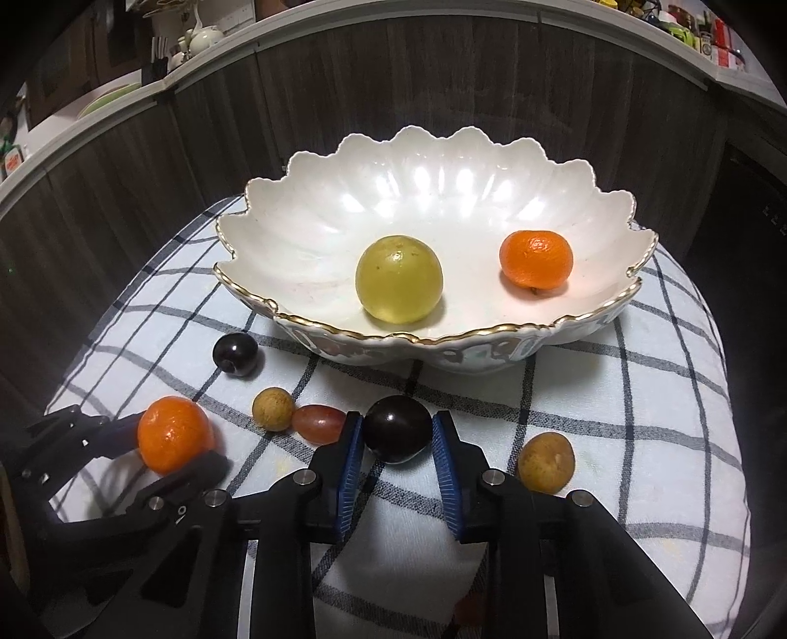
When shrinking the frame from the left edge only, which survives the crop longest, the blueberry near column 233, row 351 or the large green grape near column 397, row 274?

The large green grape.

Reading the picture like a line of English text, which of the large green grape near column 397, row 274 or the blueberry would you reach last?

The large green grape.

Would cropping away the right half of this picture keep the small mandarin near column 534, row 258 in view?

No.

